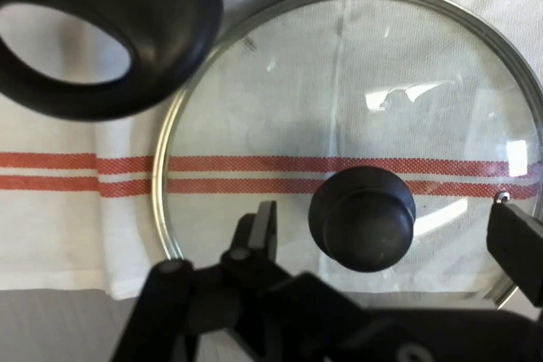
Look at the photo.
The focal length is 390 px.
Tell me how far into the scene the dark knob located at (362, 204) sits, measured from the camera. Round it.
18 cm
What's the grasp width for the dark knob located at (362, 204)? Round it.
5 cm
